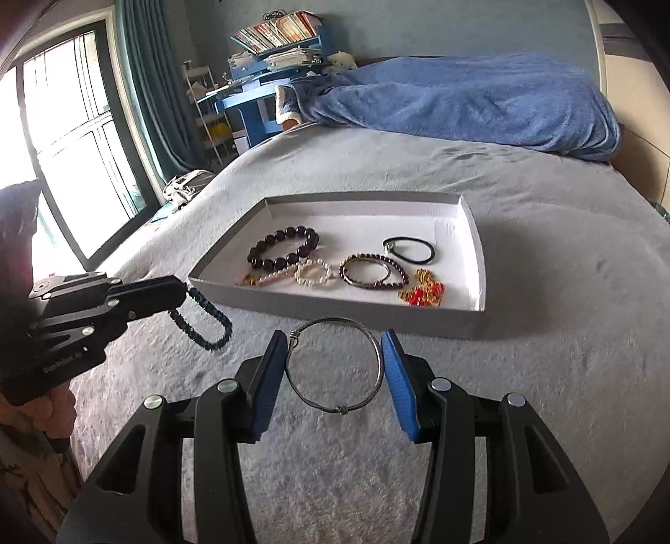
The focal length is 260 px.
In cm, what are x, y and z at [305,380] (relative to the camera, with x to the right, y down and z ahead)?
(-2.1, 8.2, 18.7)

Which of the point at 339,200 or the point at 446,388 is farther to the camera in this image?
the point at 339,200

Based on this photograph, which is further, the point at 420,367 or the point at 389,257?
the point at 389,257

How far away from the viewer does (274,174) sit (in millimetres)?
580

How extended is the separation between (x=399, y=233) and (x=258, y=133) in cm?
190.1

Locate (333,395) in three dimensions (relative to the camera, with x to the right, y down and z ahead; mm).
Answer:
(2, 88, 174)

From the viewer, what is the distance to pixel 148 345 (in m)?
0.237

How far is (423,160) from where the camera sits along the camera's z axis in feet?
1.655

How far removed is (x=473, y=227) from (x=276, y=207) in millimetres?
286

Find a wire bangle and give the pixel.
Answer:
(335,368)

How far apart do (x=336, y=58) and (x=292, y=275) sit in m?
1.635

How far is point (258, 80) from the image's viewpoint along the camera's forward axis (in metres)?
1.169

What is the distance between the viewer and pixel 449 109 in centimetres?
68.2

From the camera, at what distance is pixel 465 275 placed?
235mm

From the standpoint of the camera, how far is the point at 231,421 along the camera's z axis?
0.066m

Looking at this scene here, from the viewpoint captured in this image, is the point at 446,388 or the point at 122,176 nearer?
the point at 446,388

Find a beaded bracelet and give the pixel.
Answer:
(205, 320)

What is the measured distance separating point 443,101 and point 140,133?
78.19 inches

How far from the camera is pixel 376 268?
0.880 ft
